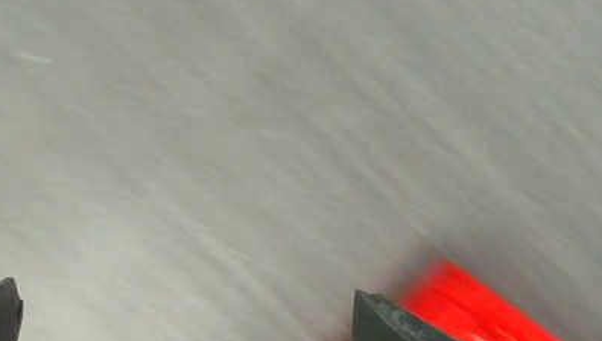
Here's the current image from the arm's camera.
[INFO] the spot at (11,340) depth estimate: 5.5 inches
[INFO] depth of the spot at (61,104): 13.2 inches
[INFO] range to the spot at (265,66): 14.1 inches
